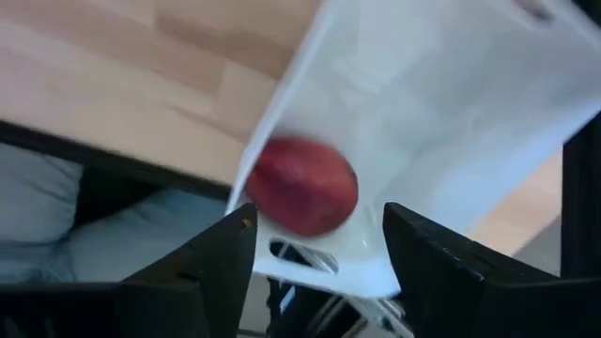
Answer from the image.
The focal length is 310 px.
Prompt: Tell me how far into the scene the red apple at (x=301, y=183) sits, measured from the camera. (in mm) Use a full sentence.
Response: From the lens, the red apple at (x=301, y=183) is about 193 mm away.

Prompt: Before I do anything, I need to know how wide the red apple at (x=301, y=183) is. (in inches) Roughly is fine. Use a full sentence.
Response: A grasp on the red apple at (x=301, y=183) requires a jaw opening of about 3 in.

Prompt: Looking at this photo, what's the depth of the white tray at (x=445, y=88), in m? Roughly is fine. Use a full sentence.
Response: The distance from the camera to the white tray at (x=445, y=88) is 0.22 m.

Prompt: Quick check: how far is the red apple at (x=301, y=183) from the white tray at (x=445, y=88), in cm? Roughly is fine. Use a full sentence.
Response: The vector from the red apple at (x=301, y=183) to the white tray at (x=445, y=88) has a length of 13 cm.

